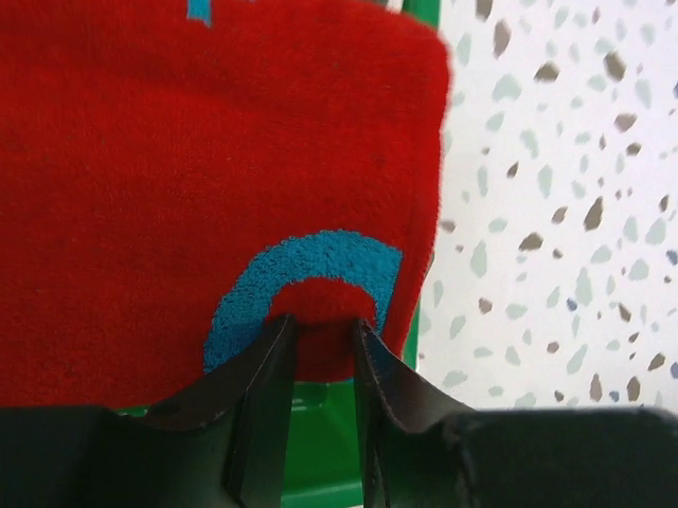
Tell me the distance from the camera to the red towel at (159, 159). [meters] -> Maybe 0.109 meters.
How far does the spot at (156, 89) lie from the point of view of this shot? [meters] -> Maybe 0.106 meters.
What is the Euclidean distance between the red towel at (159, 159) and the spot at (655, 375)? [meters] -> Straight line: 0.374 meters.
Need the closer of the spot at (451, 483) and the spot at (236, 83) to the camera. -> The spot at (451, 483) is nearer the lens.
What's the distance from my viewpoint to the spot at (34, 300)? [meters] -> Roughly 0.108 meters.
What's the camera's distance to the spot at (126, 253)? [meters] -> 0.112 meters, roughly.
Roughly how much farther back than the spot at (303, 221) is the spot at (655, 375)? [meters] -> By about 0.192 meters.
